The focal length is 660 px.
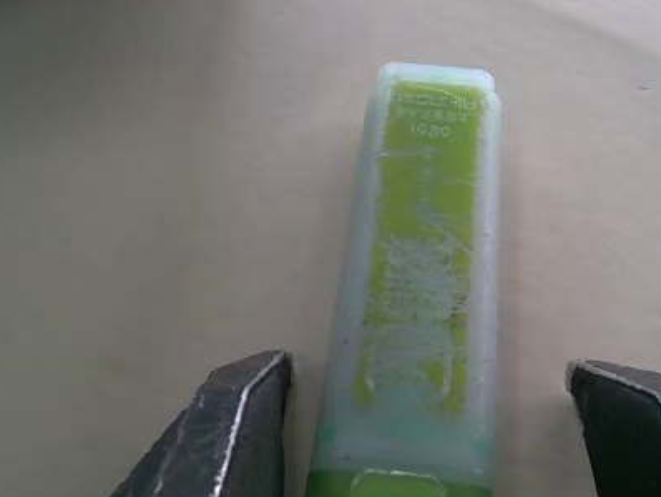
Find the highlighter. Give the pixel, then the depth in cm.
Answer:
[411, 373], 9.0 cm

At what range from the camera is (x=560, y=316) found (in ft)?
0.367

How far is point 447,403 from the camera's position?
8.7 centimetres

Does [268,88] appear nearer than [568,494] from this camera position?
No

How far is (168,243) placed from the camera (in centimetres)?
12.2

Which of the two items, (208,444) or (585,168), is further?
(585,168)

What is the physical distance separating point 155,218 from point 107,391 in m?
0.035

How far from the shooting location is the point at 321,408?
0.296ft

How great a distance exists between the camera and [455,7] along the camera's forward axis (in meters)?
0.161

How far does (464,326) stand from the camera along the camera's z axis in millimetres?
93

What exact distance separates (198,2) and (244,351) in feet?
0.300

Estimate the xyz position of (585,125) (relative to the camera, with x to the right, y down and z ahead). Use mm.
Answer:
(55, -26, 139)

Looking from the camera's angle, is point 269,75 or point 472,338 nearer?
point 472,338

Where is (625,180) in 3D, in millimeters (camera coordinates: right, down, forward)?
(60, -14, 131)

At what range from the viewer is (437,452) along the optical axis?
0.270 ft

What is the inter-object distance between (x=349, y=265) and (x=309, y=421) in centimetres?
2.5

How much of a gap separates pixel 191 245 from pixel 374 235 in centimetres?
3.8

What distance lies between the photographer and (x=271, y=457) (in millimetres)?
86
